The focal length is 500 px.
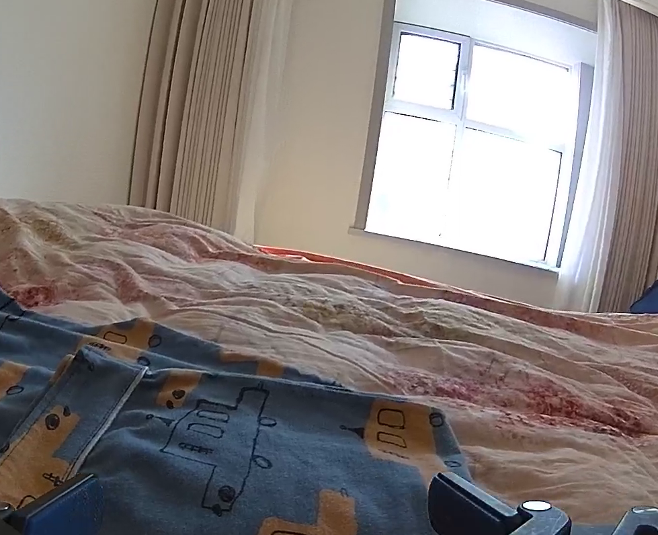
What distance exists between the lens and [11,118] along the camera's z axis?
5.538 ft

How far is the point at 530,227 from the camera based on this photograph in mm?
3464

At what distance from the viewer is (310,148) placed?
2.87 m

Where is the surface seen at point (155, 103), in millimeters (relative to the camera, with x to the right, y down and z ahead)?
(-992, -1014, 2770)

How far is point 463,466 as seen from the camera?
23.3 centimetres

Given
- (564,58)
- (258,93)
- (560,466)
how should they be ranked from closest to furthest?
(560,466) < (258,93) < (564,58)

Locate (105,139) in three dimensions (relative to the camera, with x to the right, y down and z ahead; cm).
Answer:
(-117.1, -73.2, 246.7)

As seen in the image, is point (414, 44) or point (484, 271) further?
point (414, 44)

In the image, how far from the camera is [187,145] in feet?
9.08

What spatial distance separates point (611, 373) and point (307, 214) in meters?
2.49

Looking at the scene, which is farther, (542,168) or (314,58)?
(542,168)

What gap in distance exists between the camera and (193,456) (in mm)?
192

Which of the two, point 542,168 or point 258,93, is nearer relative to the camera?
point 258,93

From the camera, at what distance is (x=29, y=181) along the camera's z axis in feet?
6.19

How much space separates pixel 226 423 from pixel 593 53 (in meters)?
3.70

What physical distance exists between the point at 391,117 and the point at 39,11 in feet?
7.72

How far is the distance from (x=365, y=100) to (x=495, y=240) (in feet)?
4.52

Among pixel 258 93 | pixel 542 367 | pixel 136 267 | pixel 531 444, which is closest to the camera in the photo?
pixel 531 444

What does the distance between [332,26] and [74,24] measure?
4.829 ft

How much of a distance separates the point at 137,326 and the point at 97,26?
245.3 cm

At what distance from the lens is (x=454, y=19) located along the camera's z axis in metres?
3.14

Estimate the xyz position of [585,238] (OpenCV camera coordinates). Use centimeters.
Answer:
(150.1, -22.5, 267.2)

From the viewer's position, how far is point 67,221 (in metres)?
0.66
